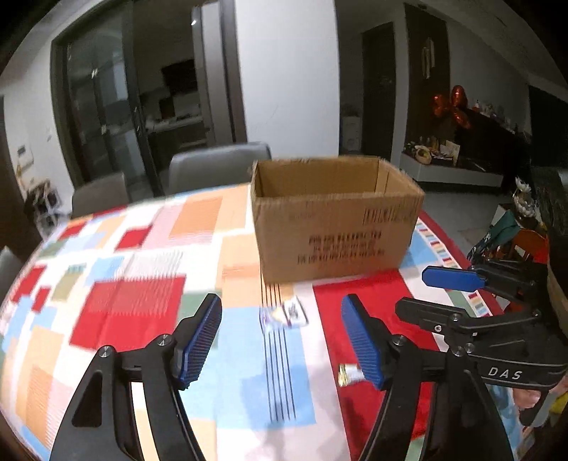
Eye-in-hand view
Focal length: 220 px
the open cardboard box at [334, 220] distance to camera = 0.263 meters
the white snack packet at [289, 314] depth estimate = 0.289 meters
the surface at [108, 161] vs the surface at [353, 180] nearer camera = The surface at [353, 180]
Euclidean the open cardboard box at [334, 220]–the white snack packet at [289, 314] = 0.140 meters
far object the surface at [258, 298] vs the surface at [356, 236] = The surface at [258, 298]
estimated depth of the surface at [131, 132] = 1.169 meters
